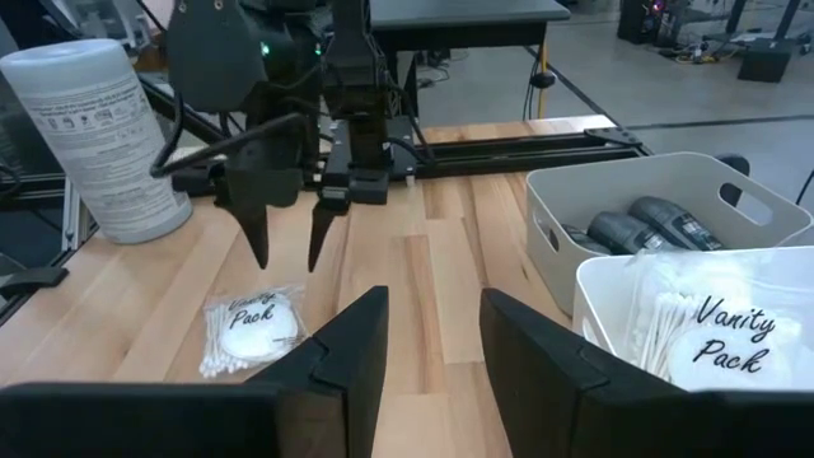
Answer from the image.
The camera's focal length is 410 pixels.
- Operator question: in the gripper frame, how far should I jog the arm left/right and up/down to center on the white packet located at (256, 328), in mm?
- 133 millimetres left, 140 millimetres down.
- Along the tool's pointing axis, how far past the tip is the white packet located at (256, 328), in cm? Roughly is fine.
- ~20 centimetres.
